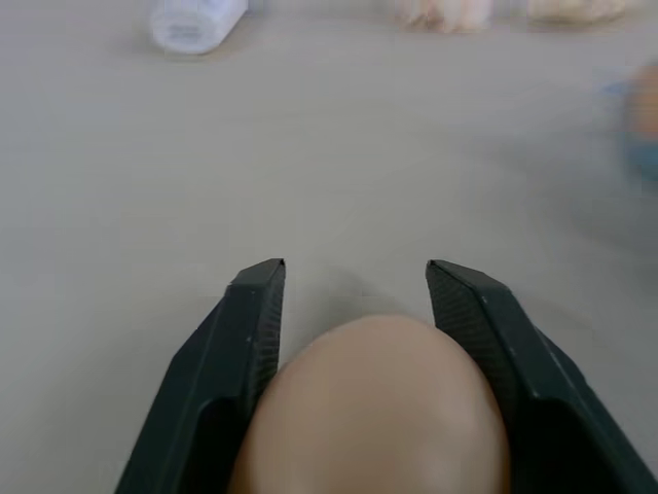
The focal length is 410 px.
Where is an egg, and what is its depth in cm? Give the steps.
Pixel: (382, 409)
Edge pixels: (258, 404), (497, 404)
Apparent size = 497 - 258 = 239 px
Real size: about 3.8 cm
Distance from the camera = focal length * real size / apparent size = 410 * 3.8 / 239 = 6.5 cm
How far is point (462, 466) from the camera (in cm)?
5.6
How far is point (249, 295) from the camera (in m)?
0.073
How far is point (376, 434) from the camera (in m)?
0.058
